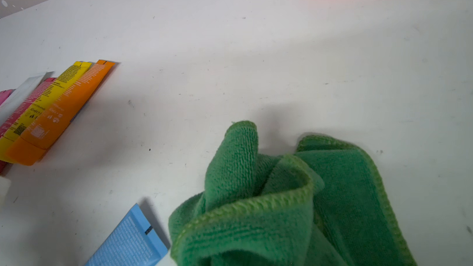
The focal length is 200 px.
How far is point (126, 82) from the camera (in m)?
0.231
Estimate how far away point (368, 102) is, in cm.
13.6
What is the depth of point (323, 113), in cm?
14.5
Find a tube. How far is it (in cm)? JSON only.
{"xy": [29, 147], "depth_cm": 22.3}
